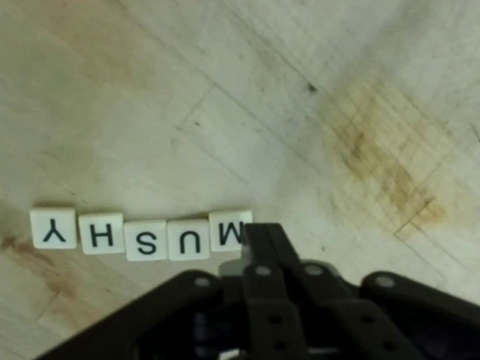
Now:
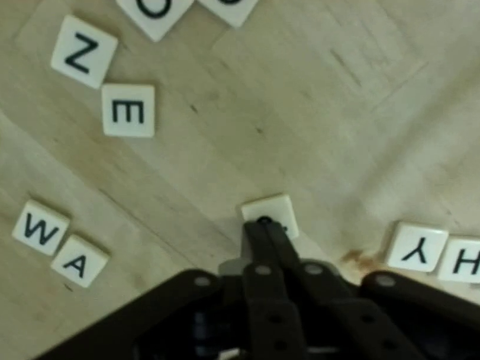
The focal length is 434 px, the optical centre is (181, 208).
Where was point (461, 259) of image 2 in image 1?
[95, 233]
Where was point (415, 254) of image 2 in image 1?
[53, 234]
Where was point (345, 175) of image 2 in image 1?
out of view
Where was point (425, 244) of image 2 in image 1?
[57, 224]
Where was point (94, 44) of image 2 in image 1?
out of view
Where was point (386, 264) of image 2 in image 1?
[35, 247]
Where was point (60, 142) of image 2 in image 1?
out of view
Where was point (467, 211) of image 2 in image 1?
[88, 190]
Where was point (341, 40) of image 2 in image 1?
out of view
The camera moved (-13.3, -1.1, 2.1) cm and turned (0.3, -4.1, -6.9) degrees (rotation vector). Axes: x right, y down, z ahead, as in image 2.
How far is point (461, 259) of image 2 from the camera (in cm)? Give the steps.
Same point in image 1: (95, 233)
Lens distortion: small
Without the rotation = (95, 233) rotated by (-0.3, 4.1, 6.9) degrees = (124, 226)
Disparity in x = 124 - 461 = -337 px
Pixels from centre = 124 - 181 = -57 px
Depth = (focal length * move right - pixels from centre * move ahead) / disparity = (434 * (-13.3) - (-57) * 2.1) / (-337) = (-5772.2 - (-119.7)) / (-337) = -5652.5 / (-337) = 16.8 cm
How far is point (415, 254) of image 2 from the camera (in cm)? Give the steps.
Same point in image 1: (53, 234)
Lens distortion: small
Without the rotation = (53, 234) rotated by (-0.3, 4.1, 6.9) degrees = (84, 222)
Disparity in x = 84 - 415 = -331 px
Pixels from centre = 84 - 181 = -97 px
Depth = (focal length * move right - pixels from centre * move ahead) / disparity = (434 * (-13.3) - (-97) * 2.1) / (-331) = (-5772.2 - (-203.7)) / (-331) = -5568.5 / (-331) = 16.8 cm
